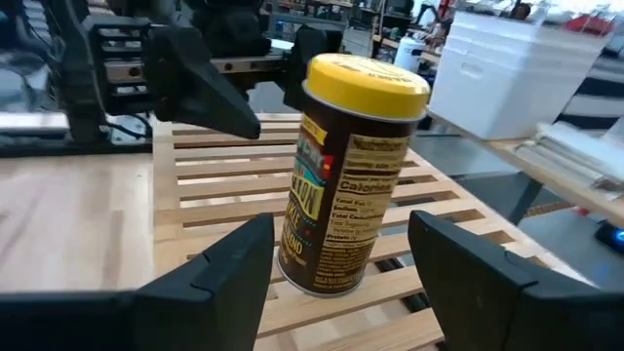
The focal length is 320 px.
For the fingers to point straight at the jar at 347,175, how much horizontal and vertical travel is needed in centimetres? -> right 0 centimeters / up 1 centimeter
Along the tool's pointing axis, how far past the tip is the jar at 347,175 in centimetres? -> 2 centimeters
